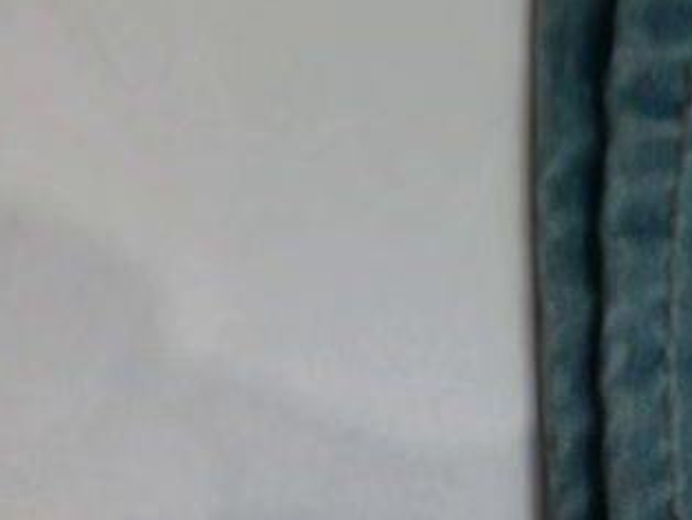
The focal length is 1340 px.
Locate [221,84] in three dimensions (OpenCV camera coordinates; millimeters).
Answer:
(-14, -19, 148)

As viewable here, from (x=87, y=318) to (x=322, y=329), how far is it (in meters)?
0.031

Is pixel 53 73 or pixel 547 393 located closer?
pixel 53 73

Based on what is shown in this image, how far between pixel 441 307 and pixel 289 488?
0.101ft

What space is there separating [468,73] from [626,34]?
26 mm

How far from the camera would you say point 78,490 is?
14.2cm

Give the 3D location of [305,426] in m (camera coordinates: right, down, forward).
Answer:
(-0.005, 0.020, 0.160)

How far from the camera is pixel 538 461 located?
188 mm

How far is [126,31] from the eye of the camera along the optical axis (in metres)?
0.140

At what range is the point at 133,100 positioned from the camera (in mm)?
141

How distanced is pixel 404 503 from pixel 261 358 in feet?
0.102

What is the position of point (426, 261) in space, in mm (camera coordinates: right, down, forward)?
(10, 0, 170)

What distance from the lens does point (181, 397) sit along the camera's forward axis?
14.9 centimetres

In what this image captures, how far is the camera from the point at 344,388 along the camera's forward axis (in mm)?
164

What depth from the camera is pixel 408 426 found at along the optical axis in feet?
0.562

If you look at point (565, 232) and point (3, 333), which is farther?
point (565, 232)

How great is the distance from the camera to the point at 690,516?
0.208 m

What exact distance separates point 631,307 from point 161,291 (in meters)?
0.078

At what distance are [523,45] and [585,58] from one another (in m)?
0.011

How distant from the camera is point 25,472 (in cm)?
13.8
